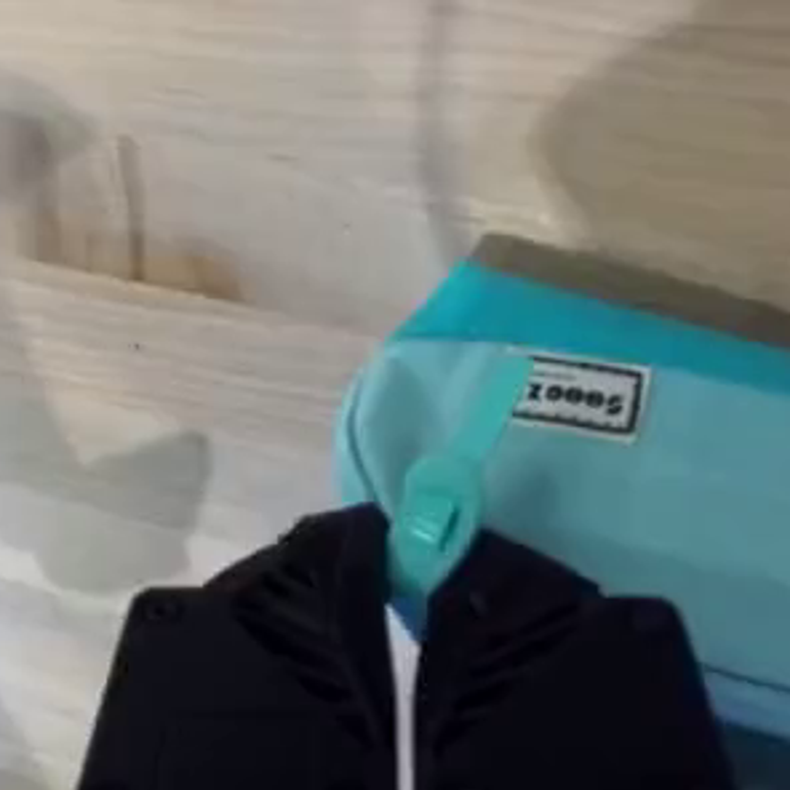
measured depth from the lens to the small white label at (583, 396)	8 in
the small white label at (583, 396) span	1 in
